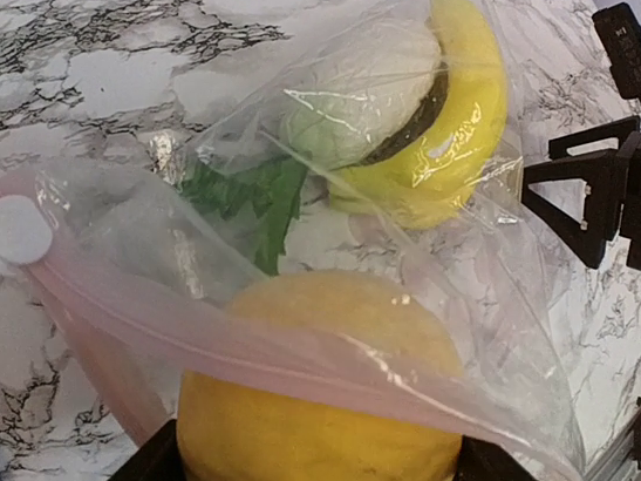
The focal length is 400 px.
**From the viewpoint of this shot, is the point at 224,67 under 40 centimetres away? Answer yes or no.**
yes

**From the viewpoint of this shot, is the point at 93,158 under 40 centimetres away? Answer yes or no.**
yes

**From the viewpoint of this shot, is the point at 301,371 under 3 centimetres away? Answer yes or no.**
no

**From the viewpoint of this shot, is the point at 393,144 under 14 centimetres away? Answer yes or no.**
no

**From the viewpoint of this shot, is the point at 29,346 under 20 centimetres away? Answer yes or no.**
yes

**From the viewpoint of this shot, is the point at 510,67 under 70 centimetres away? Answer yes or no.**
yes

